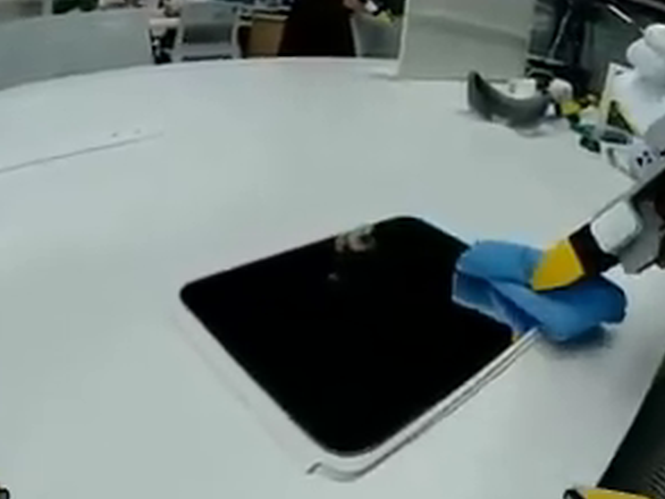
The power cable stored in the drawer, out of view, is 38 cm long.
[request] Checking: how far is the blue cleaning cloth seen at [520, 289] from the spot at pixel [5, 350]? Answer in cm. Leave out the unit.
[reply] 35.0
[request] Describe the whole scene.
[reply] A large white table fills most of the view, with a shiny black rounded rectangle lying on it and a gripper pressing a blue cloth against its right side. A curved grey object and some small clutter sit near the far right of the table. Chairs and other furniture are visible in the background.
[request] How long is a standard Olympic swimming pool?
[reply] An Olympic swimming pool is 50 metres long.
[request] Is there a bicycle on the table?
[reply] No, there is no bicycle on the table.
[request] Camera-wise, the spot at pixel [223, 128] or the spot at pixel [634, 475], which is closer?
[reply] spot at pixel [634, 475]
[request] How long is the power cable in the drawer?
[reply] 38 cm
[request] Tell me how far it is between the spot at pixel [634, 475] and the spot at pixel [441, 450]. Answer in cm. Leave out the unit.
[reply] 12.5
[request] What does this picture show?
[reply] A robot gripper with a yellow tip holds a blue cloth at the edge of a flat object with a glossy black surface on a white table.
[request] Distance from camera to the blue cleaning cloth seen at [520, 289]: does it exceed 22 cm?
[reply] Yes.
